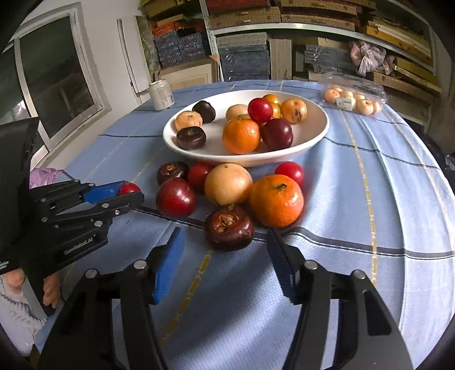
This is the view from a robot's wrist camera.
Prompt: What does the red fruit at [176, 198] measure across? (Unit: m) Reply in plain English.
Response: Side to side, the width of the red fruit at [176, 198] is about 0.04 m.

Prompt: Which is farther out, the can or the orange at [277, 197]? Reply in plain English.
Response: In terms of distance to the camera, between the can and the orange at [277, 197] the larger belongs to the can.

